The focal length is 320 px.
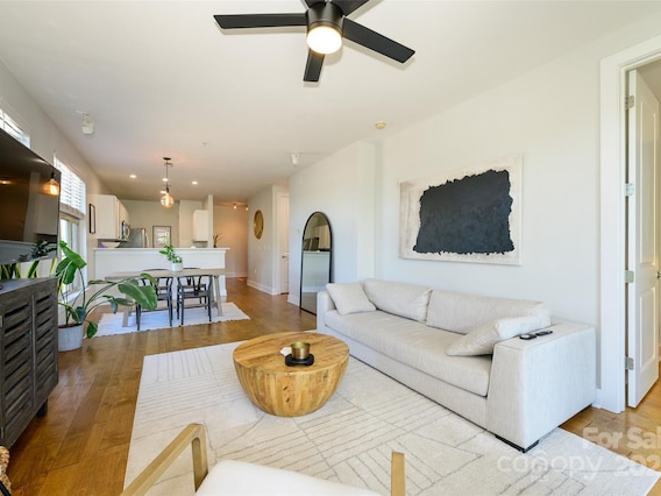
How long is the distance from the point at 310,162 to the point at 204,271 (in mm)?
2595

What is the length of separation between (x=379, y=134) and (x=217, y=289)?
11.3ft

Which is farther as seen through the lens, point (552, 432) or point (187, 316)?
point (187, 316)

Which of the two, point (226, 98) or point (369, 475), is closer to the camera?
point (369, 475)

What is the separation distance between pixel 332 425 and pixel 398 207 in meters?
2.83

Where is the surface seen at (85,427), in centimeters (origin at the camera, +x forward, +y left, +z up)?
(208, 161, -118)

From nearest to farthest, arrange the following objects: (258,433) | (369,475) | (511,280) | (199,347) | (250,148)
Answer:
(369,475) < (258,433) < (511,280) < (199,347) < (250,148)

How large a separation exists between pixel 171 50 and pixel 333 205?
318 cm

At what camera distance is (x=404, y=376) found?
2598mm

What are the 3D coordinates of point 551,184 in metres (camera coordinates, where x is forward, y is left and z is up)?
(2.61, -1.81, 0.52)

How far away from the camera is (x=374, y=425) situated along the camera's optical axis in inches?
81.9

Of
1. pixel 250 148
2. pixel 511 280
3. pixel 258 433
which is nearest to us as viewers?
pixel 258 433

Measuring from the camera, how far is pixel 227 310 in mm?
5727

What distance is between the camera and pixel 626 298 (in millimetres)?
2229

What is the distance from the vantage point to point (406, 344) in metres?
2.58

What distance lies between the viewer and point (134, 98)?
3.10 m

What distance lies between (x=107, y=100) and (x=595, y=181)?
436 centimetres

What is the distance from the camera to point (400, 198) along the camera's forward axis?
4.10m

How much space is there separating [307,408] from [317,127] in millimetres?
3149

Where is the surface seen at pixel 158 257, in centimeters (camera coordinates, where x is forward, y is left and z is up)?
(679, 368, -21)

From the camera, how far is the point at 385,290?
3664 millimetres

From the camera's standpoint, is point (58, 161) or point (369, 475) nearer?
point (369, 475)

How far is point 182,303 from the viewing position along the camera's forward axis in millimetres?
4665
